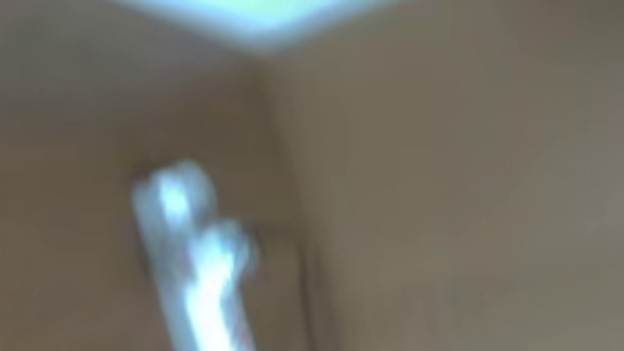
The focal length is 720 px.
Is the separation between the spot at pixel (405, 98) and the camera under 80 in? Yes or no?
yes
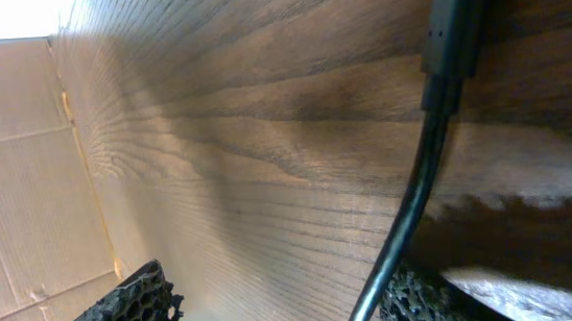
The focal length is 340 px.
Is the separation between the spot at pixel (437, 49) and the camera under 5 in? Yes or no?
yes
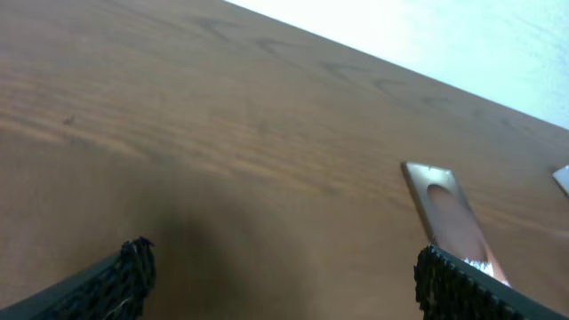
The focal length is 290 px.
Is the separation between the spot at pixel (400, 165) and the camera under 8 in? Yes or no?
no
